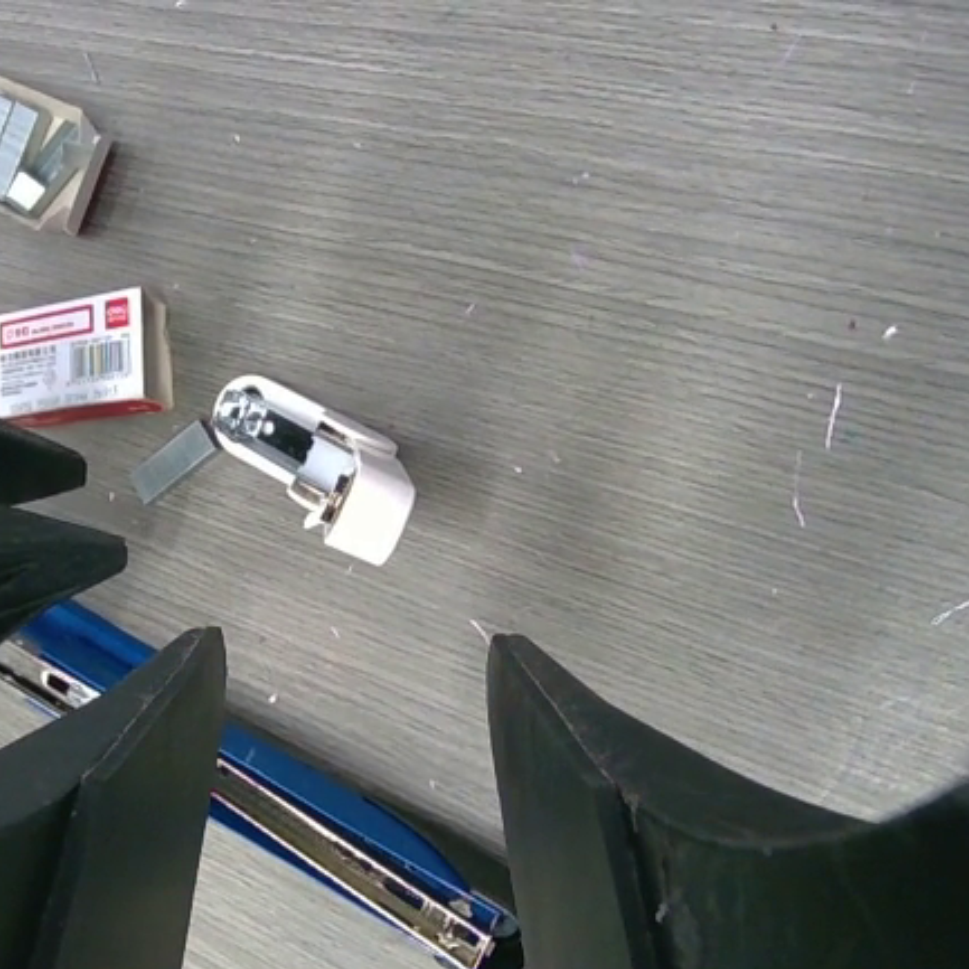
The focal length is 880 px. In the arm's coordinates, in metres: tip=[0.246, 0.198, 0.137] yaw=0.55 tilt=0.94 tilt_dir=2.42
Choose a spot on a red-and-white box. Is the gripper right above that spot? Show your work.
Red-and-white box: pixel (77, 359)
Spot straight below the gripper: (515, 609)
Error right in the picture ≈ -0.148 m
Error up in the picture ≈ 0.084 m
Picture right, in the arm's axes = (cos(yaw), sin(yaw)) = (cos(0.55), sin(0.55)) = (0.853, 0.523)
Picture up, in the arm's axes = (-sin(yaw), cos(yaw)) = (-0.523, 0.853)
Move = error right × picture right + error up × picture up = -0.148 × (0.853, 0.523) + 0.084 × (-0.523, 0.853) = (-0.170, -0.006) m
Target = tip + move = (0.246, 0.198) + (-0.170, -0.006) = (0.076, 0.192) m
Length of the move = √((-0.170)² + (-0.006)²) = 0.170 m
Lined up (within 0.02 m)? 0.170 ≥ 0.02, so no
